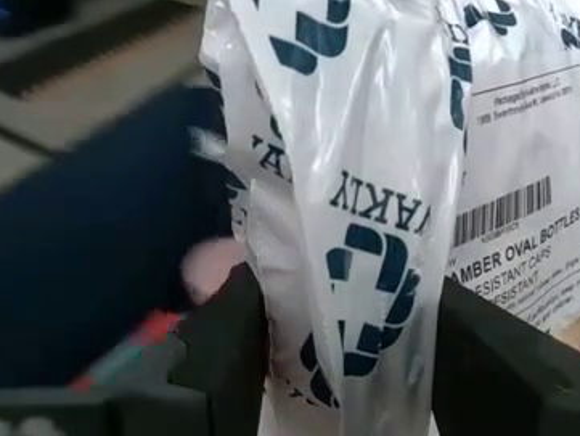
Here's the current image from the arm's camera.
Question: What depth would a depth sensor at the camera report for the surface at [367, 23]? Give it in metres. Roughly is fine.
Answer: approximately 0.09 meters

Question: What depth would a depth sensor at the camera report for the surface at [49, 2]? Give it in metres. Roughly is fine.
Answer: approximately 3.13 meters

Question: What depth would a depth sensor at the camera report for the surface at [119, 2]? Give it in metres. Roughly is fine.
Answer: approximately 3.63 meters

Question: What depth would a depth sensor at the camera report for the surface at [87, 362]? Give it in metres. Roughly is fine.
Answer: approximately 0.53 meters

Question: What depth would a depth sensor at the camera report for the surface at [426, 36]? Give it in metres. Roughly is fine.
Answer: approximately 0.10 meters

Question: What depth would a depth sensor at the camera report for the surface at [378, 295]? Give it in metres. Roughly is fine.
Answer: approximately 0.09 meters

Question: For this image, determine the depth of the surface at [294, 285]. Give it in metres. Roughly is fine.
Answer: approximately 0.09 meters

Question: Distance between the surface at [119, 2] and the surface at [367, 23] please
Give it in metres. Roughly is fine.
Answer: approximately 4.03 meters

